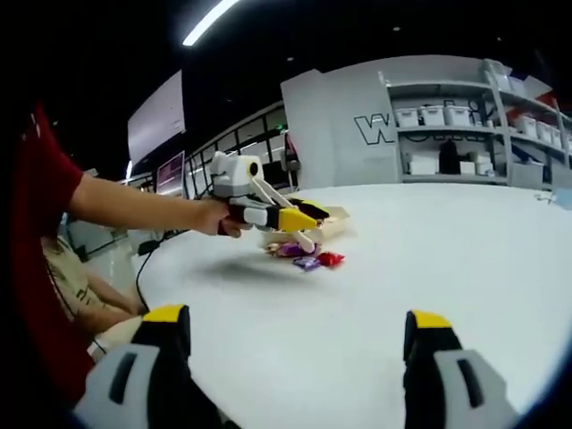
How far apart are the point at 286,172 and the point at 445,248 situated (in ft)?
9.73

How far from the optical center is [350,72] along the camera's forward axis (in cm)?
201.9

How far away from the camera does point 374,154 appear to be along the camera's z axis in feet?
7.71

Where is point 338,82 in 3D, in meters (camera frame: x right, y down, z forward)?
(0.653, -2.134, 2.166)

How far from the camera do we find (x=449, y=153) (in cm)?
161.2

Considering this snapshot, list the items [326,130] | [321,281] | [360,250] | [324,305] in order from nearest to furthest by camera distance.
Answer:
[324,305]
[321,281]
[360,250]
[326,130]

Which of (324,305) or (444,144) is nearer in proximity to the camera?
(324,305)

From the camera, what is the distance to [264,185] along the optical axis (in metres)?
0.29

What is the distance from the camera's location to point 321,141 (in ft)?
8.31

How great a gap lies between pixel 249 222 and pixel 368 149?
2610mm

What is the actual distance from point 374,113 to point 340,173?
106.7 cm

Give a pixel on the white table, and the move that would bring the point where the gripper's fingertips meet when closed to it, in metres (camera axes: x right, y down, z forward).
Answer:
[429, 268], offset (0.171, 0.004, 0.074)

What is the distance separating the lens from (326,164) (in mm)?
2613

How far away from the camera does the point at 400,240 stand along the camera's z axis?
0.993ft

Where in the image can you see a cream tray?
(332, 217)

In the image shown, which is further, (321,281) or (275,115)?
(275,115)

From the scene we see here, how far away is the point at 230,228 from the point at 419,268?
30.7cm

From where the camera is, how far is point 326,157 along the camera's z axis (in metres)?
2.58

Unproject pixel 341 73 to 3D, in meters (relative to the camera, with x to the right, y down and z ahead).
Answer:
(0.710, -2.280, 2.082)
